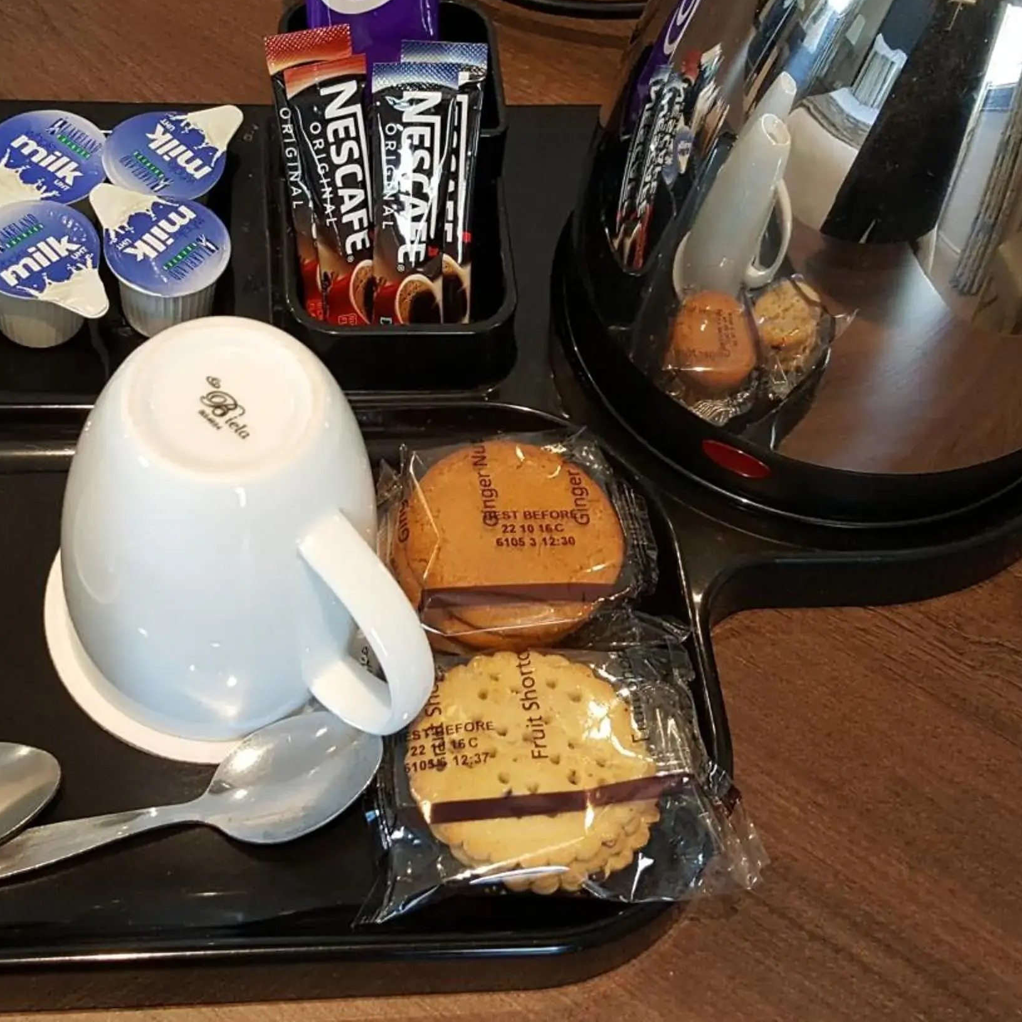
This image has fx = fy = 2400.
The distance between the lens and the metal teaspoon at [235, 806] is 54.9 cm.
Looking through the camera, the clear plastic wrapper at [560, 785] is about 53.4 cm away.
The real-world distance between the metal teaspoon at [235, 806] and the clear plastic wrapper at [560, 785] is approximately 7.5 cm.
